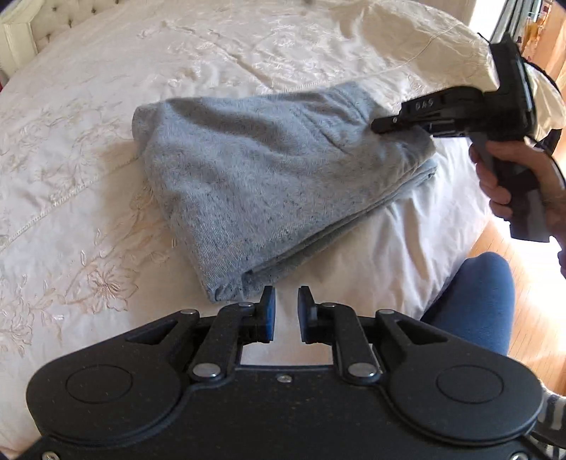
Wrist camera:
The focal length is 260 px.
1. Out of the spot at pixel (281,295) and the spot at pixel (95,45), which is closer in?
the spot at pixel (281,295)
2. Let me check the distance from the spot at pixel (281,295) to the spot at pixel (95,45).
1174 mm
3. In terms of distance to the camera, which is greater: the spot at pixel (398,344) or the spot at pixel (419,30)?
the spot at pixel (419,30)
